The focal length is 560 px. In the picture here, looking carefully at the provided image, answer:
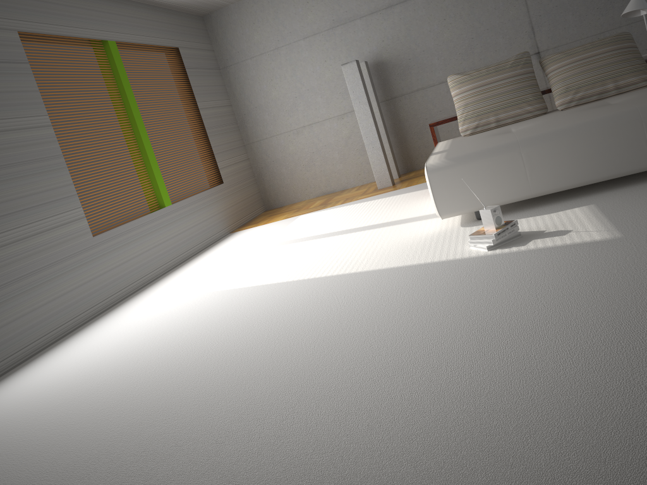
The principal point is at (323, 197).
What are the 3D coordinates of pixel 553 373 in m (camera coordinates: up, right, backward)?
(-0.59, 0.77, -1.86)

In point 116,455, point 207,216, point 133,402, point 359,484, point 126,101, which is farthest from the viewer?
point 207,216

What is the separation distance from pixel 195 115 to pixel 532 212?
5.39 m

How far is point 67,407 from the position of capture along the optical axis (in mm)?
2945

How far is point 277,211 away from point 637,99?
536cm

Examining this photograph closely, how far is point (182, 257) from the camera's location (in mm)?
6417

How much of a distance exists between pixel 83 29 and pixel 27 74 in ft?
3.61

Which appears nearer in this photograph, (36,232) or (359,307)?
(359,307)

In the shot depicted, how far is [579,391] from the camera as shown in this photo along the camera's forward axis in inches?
67.7

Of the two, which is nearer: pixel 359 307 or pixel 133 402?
pixel 133 402

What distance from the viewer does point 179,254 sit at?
637cm

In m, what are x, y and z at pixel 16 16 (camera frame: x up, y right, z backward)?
(1.61, -2.72, -4.95)

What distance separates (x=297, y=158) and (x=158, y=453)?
6.62m

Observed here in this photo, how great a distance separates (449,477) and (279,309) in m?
2.08

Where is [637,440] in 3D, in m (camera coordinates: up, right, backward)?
(-0.63, 0.81, -1.44)

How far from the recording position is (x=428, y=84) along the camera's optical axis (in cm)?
785

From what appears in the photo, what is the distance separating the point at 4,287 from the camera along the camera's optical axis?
4.16 m

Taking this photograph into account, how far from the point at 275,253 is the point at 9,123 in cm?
251

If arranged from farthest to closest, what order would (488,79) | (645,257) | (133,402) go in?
1. (488,79)
2. (133,402)
3. (645,257)

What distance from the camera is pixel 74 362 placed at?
3734 mm

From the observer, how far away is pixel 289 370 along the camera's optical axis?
2543 millimetres

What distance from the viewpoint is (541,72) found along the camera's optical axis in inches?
293
